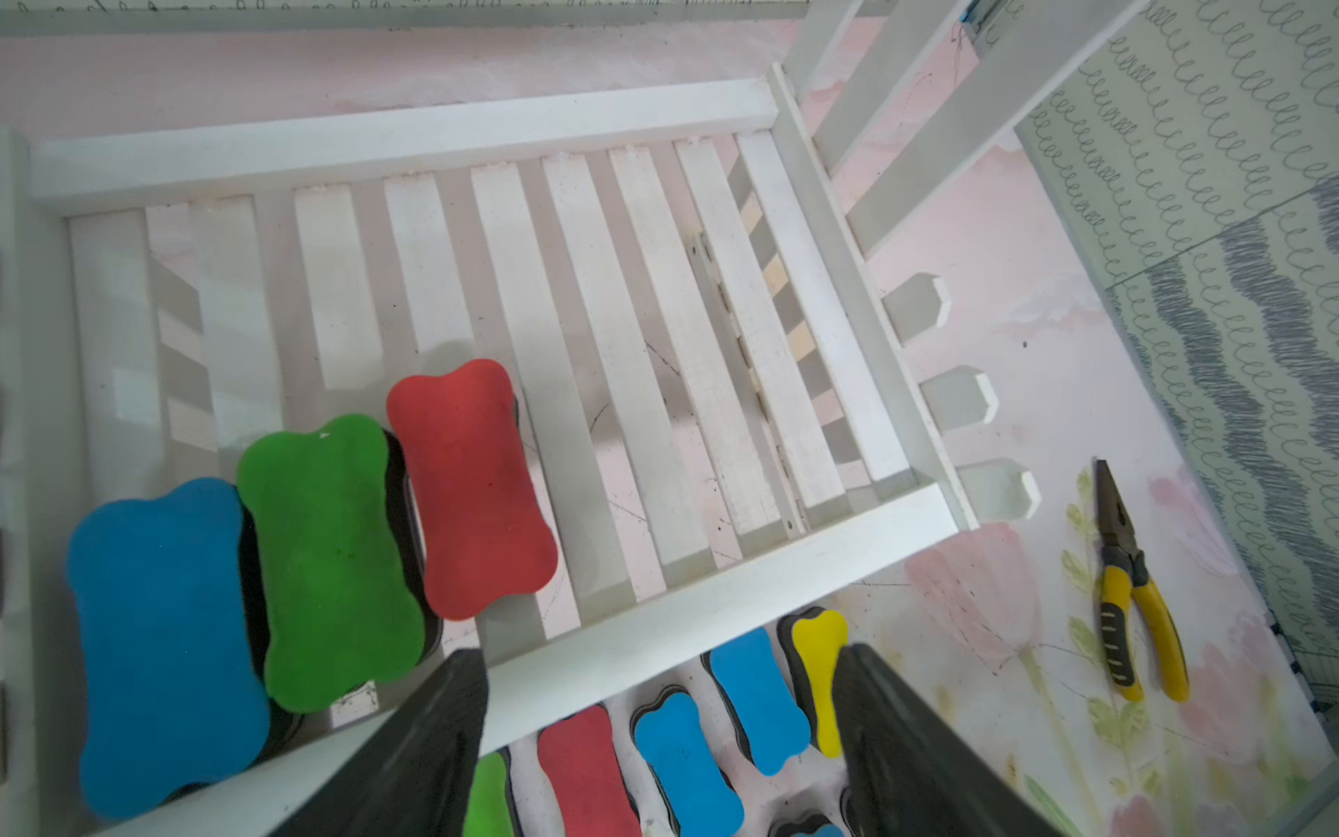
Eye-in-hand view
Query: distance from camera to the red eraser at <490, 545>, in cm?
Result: 13.8 cm
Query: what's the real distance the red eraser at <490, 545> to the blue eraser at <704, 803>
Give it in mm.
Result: 208 mm
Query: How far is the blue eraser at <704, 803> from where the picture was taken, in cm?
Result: 24.9 cm
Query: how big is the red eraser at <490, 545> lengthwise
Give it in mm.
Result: 66 mm
